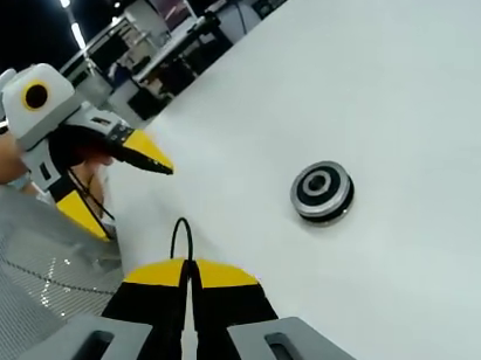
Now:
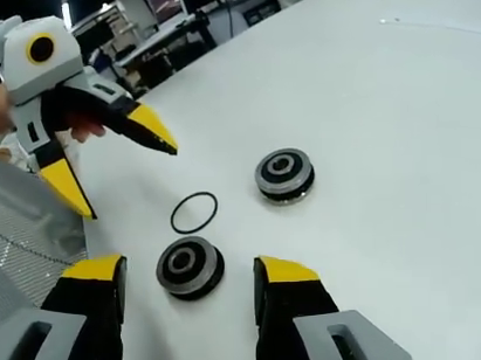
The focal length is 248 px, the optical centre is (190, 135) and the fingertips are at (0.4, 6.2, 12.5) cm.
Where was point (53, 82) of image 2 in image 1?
[54, 123]
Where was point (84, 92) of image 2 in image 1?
[84, 128]
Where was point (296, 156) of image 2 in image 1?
[332, 170]
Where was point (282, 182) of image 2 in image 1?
[321, 204]
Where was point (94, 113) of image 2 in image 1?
[97, 146]
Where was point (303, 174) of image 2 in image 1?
[342, 191]
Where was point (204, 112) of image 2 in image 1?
[226, 123]
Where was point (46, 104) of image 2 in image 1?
[53, 144]
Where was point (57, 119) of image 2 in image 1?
[69, 155]
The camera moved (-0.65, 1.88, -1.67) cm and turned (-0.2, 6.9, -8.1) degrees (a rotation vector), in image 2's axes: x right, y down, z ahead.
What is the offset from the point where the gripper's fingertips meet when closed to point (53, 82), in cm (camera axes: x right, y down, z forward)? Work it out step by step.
In image 1: (54, 123)
Lens distortion: too large to triangulate
Estimated depth ~ 19.8 cm
Right of the camera ~ -12.5 cm
Down from the camera ~ -4.9 cm
From the fingertips = (right, down, depth) - fingertips = (-12.5, -4.9, 19.8) - (0.4, 6.2, 12.5) = (-12.9, -11.1, 7.3) cm
Between the fingers? no
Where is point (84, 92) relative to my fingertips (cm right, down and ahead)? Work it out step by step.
In image 1: (84, 128)
Lens distortion: too large to triangulate
Estimated depth ~ 20.3 cm
Right of the camera ~ -9.3 cm
Down from the camera ~ -3.8 cm
From the fingertips = (right, down, depth) - fingertips = (-9.3, -3.8, 20.3) - (0.4, 6.2, 12.5) = (-9.7, -10.0, 7.8) cm
Between the fingers? no
